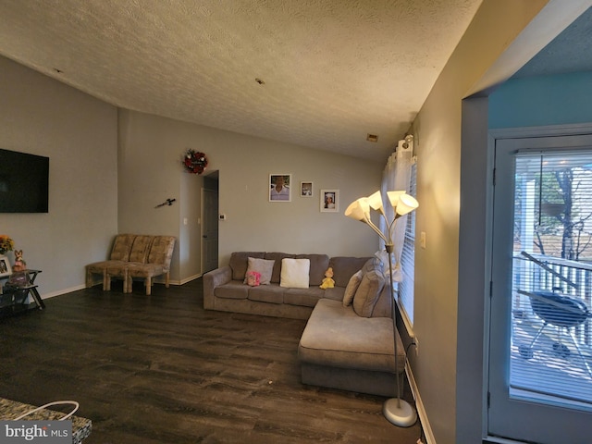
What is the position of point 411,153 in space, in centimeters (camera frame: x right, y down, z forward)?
(103, -61, 232)

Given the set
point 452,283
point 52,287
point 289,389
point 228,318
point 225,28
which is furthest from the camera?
point 52,287

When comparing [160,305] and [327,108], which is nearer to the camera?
[327,108]

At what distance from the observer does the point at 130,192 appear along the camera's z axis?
5.43 m

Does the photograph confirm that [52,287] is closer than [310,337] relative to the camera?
No

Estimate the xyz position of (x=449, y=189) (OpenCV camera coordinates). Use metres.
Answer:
(0.83, -0.18, 1.41)

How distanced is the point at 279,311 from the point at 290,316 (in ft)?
0.57

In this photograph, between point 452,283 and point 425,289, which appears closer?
point 452,283

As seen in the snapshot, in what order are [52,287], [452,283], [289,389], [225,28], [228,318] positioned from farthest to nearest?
1. [52,287]
2. [228,318]
3. [289,389]
4. [225,28]
5. [452,283]

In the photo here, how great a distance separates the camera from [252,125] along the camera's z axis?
3779 mm

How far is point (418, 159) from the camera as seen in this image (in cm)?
210

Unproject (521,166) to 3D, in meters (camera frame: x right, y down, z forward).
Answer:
(1.44, -0.36, 1.66)

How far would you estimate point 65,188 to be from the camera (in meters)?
4.44

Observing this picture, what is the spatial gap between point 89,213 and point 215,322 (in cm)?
348

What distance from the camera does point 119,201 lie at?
5.48 m

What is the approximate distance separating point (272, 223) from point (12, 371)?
3414mm

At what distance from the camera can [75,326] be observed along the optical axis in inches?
129

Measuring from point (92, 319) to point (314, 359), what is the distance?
3.19 meters

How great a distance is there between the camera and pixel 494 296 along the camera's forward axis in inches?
66.6

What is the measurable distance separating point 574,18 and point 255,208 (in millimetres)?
4263

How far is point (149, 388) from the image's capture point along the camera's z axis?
214 cm

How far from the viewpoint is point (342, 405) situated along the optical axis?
1979 millimetres

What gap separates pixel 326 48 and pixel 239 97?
1.53 meters
